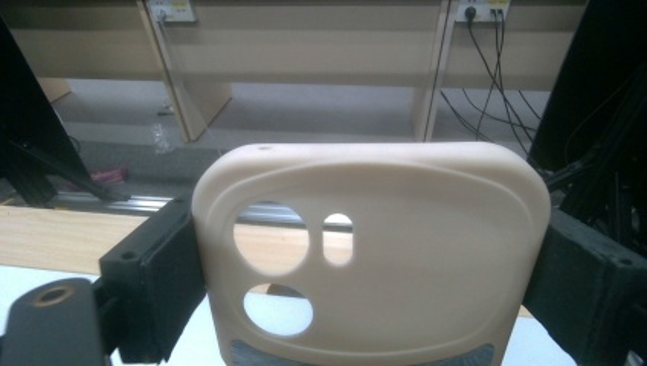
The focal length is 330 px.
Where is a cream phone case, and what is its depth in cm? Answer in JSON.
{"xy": [428, 221], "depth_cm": 7.2}
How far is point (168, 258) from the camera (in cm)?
6.9
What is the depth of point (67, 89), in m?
2.299
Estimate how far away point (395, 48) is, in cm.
132.7
